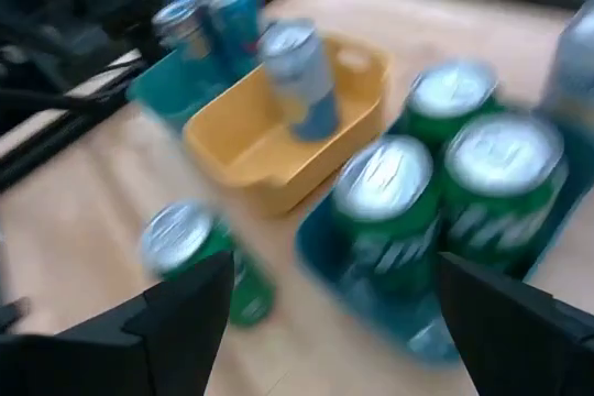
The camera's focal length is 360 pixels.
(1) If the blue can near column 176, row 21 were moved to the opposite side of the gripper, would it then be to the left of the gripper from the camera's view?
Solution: no
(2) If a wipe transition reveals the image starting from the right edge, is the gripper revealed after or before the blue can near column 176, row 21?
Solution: before
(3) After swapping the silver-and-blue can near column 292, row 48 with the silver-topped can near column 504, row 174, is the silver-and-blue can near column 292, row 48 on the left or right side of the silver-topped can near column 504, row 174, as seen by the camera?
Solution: right
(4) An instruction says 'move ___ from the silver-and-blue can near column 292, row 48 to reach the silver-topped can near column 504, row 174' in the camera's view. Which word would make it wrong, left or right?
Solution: left
